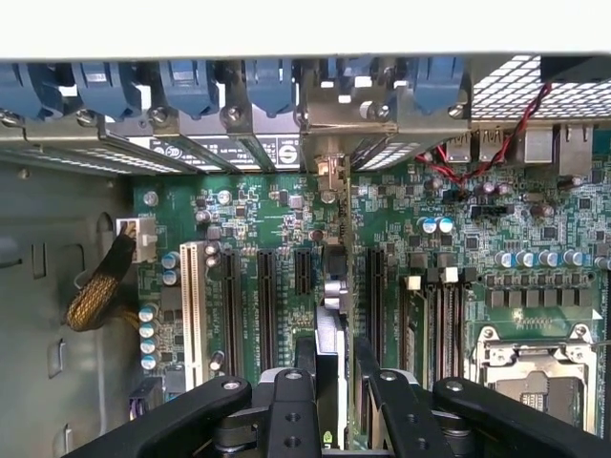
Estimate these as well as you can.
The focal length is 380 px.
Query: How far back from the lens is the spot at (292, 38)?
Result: 6.1 cm.
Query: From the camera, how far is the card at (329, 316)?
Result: 16.1 cm.
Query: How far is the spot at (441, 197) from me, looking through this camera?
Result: 21.3 cm.
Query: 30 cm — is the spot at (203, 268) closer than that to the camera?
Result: Yep.
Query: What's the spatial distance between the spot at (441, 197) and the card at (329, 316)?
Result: 10.1 cm.
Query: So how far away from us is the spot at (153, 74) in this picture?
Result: 9.6 cm.
